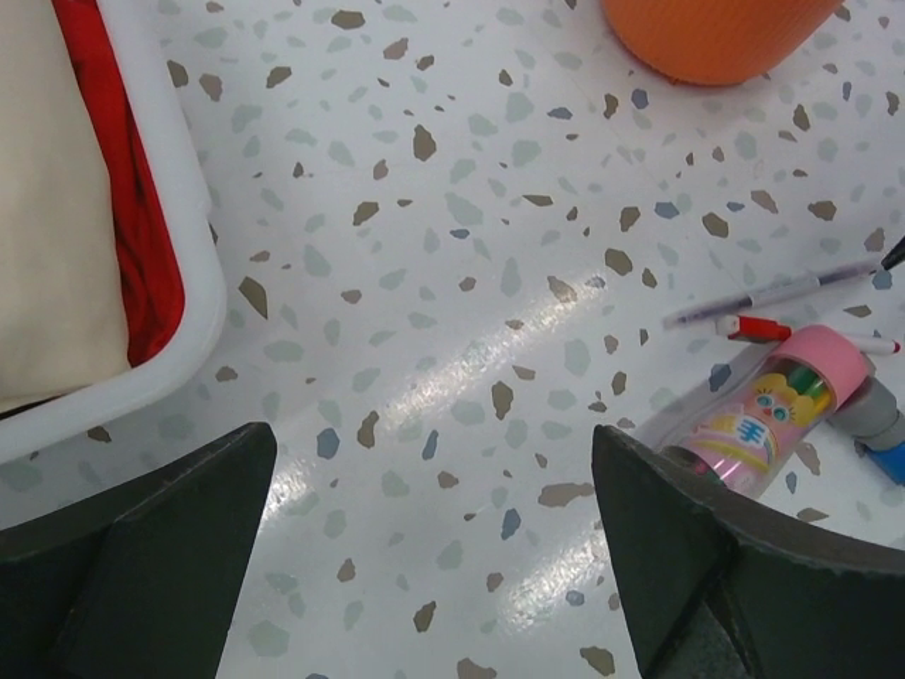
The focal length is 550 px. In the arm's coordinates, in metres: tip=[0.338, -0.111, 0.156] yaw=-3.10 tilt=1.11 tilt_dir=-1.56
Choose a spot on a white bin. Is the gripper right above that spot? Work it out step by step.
White bin: at (58, 420)
Going straight down, the gripper lands at: (423, 465)
Offset right in the image: about -0.123 m
Offset up in the image: about 0.007 m
Image right, in the arm's axes = (cos(yaw), sin(yaw)) = (cos(-3.10), sin(-3.10)) = (-0.999, -0.042)
Image up, in the arm's axes = (-sin(yaw), cos(yaw)) = (0.042, -0.999)
Move = offset right * image right + offset up * image up = -0.123 * (-0.999, -0.042) + 0.007 * (0.042, -0.999) = (0.123, -0.002) m
Goal = tip + move = (0.338, -0.111) + (0.123, -0.002) = (0.461, -0.113) m
Length of the move = sqrt(0.123^2 + (-0.002)^2) = 0.123 m
Lined up (within 0.02 m)? 0.123 >= 0.02, so no
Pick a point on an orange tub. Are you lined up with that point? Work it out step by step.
Orange tub: at (696, 41)
Going straight down, the gripper lands at: (423, 465)
Offset right in the image: about 0.152 m
Offset up in the image: about 0.240 m
Image right, in the arm's axes = (cos(yaw), sin(yaw)) = (cos(-3.10), sin(-3.10)) = (-0.999, -0.042)
Image up, in the arm's axes = (-sin(yaw), cos(yaw)) = (0.042, -0.999)
Move = offset right * image right + offset up * image up = 0.152 * (-0.999, -0.042) + 0.240 * (0.042, -0.999) = (-0.142, -0.246) m
Goal = tip + move = (0.338, -0.111) + (-0.142, -0.246) = (0.196, -0.357) m
Length of the move = sqrt((-0.142)^2 + (-0.246)^2) = 0.284 m
Lined up (within 0.02 m)? 0.284 >= 0.02, so no
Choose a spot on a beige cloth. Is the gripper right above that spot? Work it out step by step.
Beige cloth: at (64, 335)
Going straight down, the gripper lands at: (423, 465)
Offset right in the image: about -0.125 m
Offset up in the image: about 0.035 m
Image right, in the arm's axes = (cos(yaw), sin(yaw)) = (cos(-3.10), sin(-3.10)) = (-0.999, -0.042)
Image up, in the arm's axes = (-sin(yaw), cos(yaw)) = (0.042, -0.999)
Move = offset right * image right + offset up * image up = -0.125 * (-0.999, -0.042) + 0.035 * (0.042, -0.999) = (0.126, -0.030) m
Goal = tip + move = (0.338, -0.111) + (0.126, -0.030) = (0.464, -0.141) m
Length of the move = sqrt(0.126^2 + (-0.030)^2) = 0.130 m
Lined up (within 0.02 m)? 0.130 >= 0.02, so no
